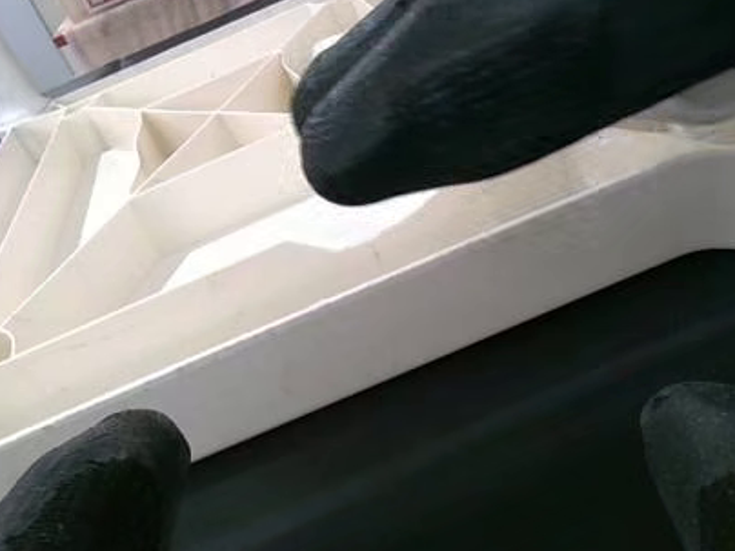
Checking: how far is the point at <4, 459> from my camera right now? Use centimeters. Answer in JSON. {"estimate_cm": 20.2}
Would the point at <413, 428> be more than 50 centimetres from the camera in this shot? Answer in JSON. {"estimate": false}
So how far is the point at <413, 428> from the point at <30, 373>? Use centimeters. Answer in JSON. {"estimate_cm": 12.6}
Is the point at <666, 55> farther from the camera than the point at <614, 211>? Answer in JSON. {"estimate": false}
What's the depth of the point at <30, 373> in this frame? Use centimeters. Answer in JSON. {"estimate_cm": 24.0}
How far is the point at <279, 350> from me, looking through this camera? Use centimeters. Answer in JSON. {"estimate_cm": 20.5}
